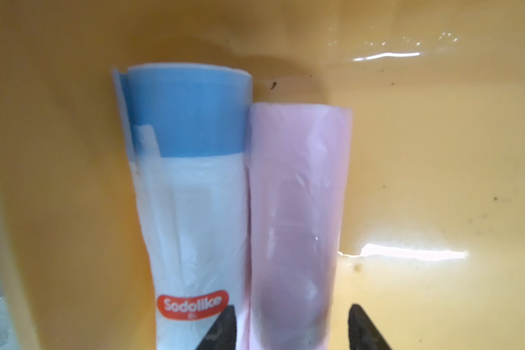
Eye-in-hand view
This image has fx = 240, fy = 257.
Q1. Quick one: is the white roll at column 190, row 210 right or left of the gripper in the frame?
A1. left

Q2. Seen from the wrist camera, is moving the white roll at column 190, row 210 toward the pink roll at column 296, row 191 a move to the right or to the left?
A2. right

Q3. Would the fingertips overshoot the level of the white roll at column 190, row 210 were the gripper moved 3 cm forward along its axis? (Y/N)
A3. Y

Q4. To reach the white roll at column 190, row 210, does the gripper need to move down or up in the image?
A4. up

